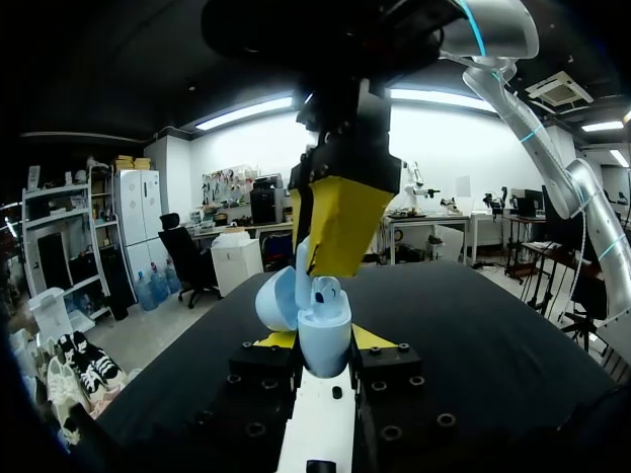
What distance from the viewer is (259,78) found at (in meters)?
2.50

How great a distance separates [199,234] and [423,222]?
294.4cm

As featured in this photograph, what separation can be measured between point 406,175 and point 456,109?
1.68 m

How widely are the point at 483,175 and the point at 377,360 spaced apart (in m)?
3.80

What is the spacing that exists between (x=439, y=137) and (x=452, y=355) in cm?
343.6

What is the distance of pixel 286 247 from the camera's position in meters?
2.83

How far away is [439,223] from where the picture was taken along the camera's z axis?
6.608 ft

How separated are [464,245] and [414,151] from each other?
61.47 inches

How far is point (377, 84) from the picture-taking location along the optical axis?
0.06 meters

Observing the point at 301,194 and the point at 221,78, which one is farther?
the point at 221,78

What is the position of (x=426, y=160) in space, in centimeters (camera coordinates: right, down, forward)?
(163.8, -115.7, 273.7)

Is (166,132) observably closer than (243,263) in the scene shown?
No

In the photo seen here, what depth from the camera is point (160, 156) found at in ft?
9.13

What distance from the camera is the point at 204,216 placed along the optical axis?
3343 mm

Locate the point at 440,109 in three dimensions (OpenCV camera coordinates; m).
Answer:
(1.966, -2.096, 2.584)

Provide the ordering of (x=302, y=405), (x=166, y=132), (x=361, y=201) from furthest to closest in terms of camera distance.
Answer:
(x=166, y=132) > (x=302, y=405) > (x=361, y=201)

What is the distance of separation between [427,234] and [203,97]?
13.895 ft

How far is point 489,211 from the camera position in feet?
7.32

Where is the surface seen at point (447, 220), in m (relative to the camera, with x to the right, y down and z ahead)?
(1.416, -0.190, 1.996)

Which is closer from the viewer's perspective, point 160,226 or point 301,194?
point 301,194

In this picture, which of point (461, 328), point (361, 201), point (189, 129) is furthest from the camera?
point (189, 129)

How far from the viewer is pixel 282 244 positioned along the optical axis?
2.82m

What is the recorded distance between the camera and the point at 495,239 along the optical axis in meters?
2.70
